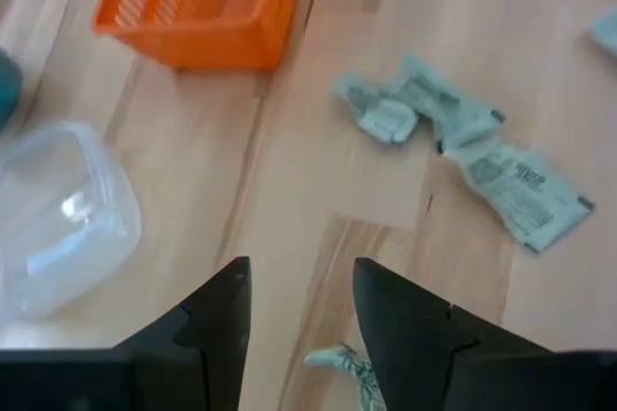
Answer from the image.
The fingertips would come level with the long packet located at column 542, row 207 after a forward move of 5.6cm.
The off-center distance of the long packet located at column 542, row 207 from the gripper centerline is 11.0cm right.
